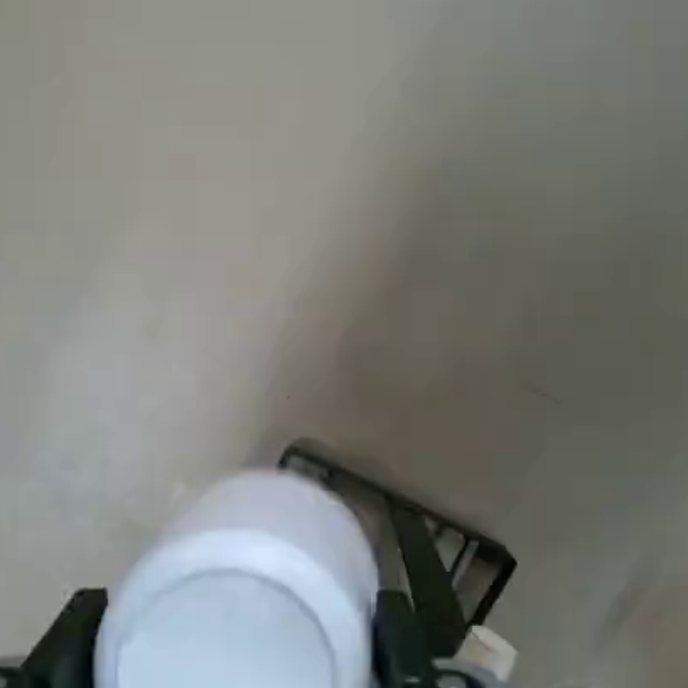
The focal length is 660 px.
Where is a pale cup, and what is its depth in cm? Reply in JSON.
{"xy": [240, 639], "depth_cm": 13.2}
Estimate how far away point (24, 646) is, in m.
0.366
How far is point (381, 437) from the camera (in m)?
0.341
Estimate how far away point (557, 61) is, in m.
0.314
